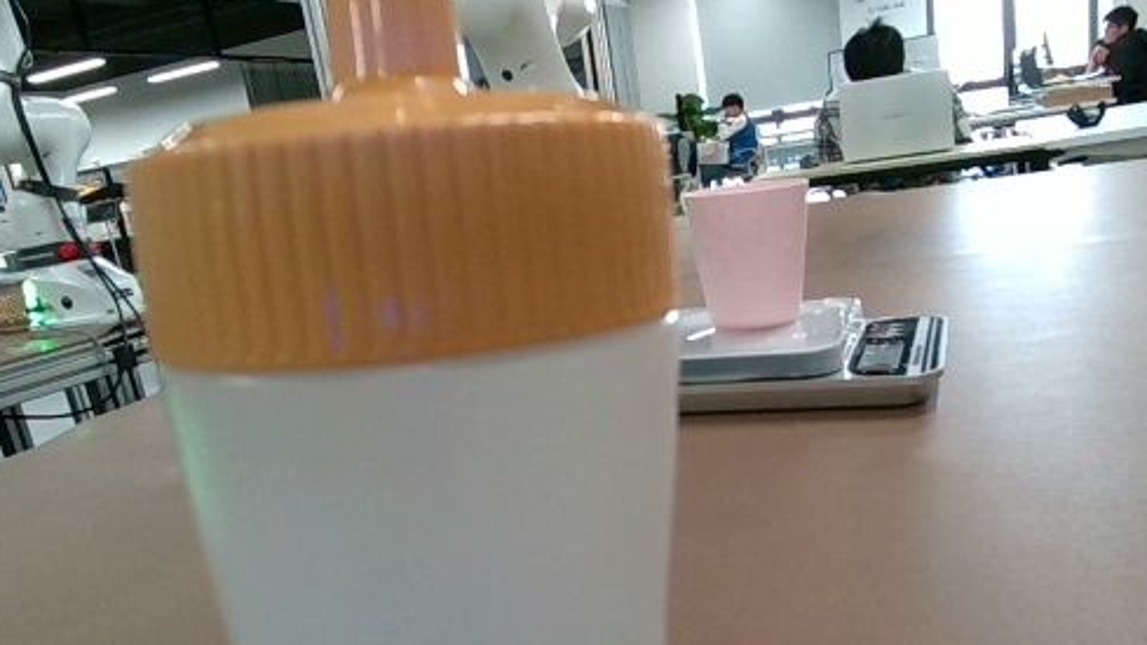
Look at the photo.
Suppose both were swapped for identical balls at the same spots. Which ball would appear tinier, the bottle at (409, 273) or the pink cup?
Answer: the pink cup
If the image is cropped to the columns between its right edge and the pink cup's center, is the bottle at (409, 273)'s center inside the crop?
Answer: no
If the wrist turned the camera away from the pink cup, would it be turning right or left?
Answer: left
If both were the same real size, which would look bigger in the photo: the bottle at (409, 273) or the pink cup?
Answer: the bottle
